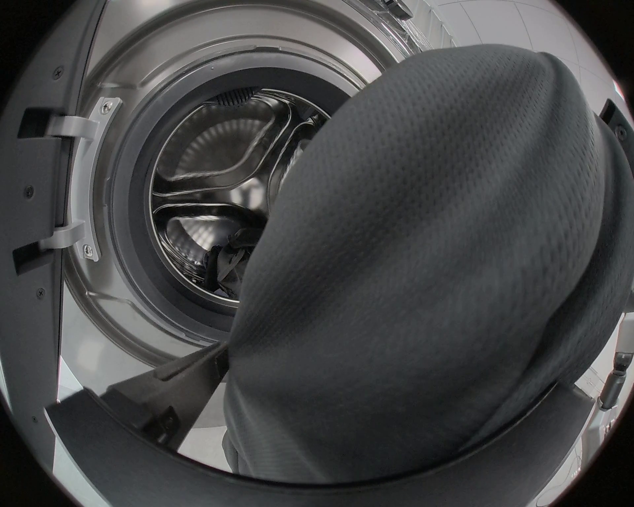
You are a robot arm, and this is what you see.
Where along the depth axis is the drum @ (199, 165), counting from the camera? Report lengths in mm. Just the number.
304
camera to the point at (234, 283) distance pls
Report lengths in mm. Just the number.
266
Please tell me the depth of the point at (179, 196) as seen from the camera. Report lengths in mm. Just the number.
309
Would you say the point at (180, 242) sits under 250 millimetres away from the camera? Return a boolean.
False
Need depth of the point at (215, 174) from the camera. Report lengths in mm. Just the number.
323
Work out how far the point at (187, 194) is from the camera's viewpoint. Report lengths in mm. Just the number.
316
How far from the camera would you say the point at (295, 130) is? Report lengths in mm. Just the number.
376
